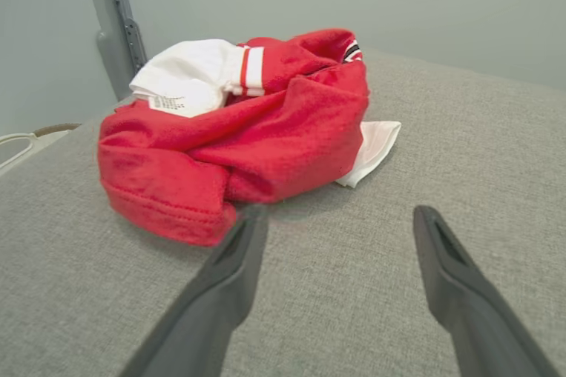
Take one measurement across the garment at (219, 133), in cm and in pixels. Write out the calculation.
Actual span ≈ 15.6 cm
Endpoints: (107, 193), (360, 60)
Span in pixels = √((360 - 107)² + (193 - 60)²) = 286 px
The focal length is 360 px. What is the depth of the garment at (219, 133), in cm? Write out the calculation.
Distance from the camera = focal length × actual span / span in pixels = 360 × 15.6 / 286 = 19.6 cm
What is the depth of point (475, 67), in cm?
66.5
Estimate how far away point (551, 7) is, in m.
0.576
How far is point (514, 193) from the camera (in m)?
0.236
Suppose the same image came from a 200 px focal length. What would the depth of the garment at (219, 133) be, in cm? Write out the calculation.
Distance from the camera = focal length × actual span / span in pixels = 200 × 15.6 / 286 = 10.9 cm
